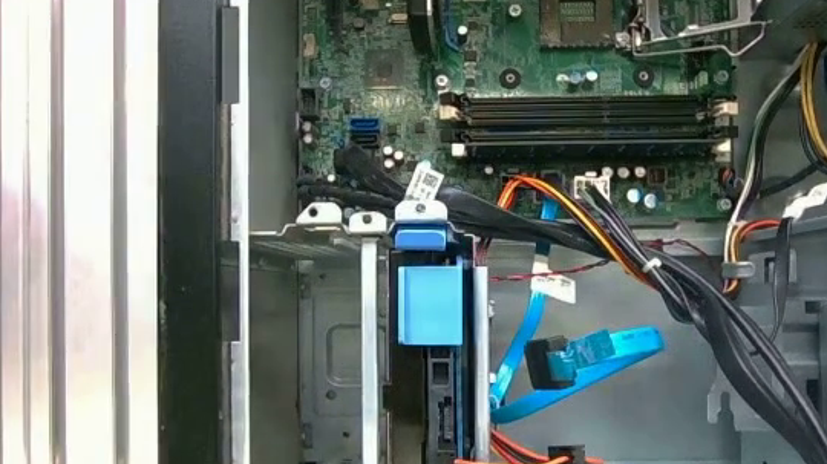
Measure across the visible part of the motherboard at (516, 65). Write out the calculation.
Physical size ≈ 24.3 cm
Opposite edges: (300, 65), (732, 65)
Size in the image = 732 − 300 = 432 px
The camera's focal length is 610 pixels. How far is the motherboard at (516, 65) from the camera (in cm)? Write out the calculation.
Distance = focal length × physical size ÷ size in the image = 610 × 24.3 ÷ 432 = 34.3 cm
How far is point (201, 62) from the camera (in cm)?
18.9
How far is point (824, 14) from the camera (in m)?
0.294
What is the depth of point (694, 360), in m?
0.354
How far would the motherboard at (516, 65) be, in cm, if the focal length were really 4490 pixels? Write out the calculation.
Distance = focal length × physical size ÷ size in the image = 4490 × 24.3 ÷ 432 = 252.6 cm
